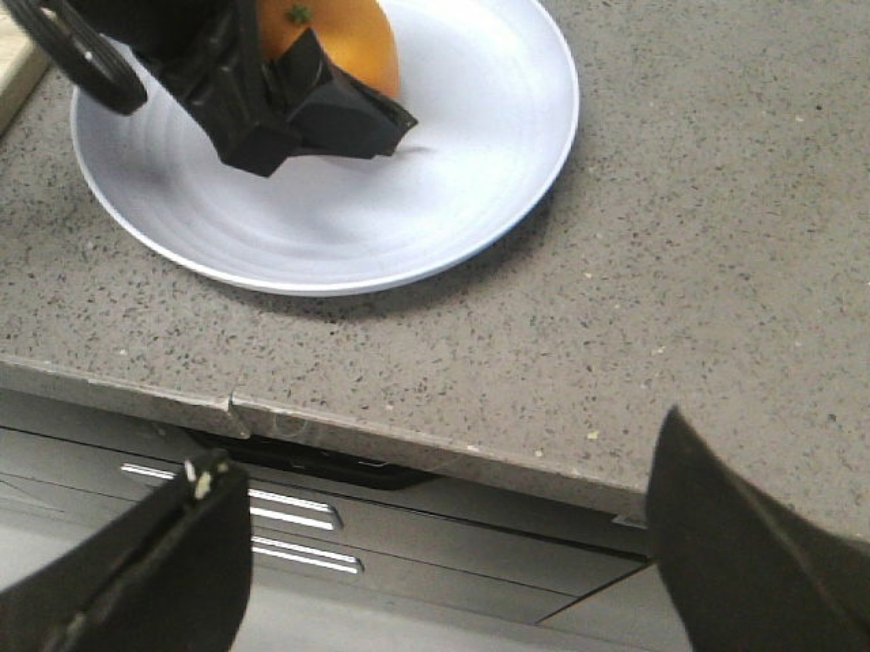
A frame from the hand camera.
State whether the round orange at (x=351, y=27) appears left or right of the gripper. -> Left.
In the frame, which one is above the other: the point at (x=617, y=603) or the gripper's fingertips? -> The gripper's fingertips.
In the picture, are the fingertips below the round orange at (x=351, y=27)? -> Yes.
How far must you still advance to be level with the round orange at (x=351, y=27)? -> About 20.3 cm.
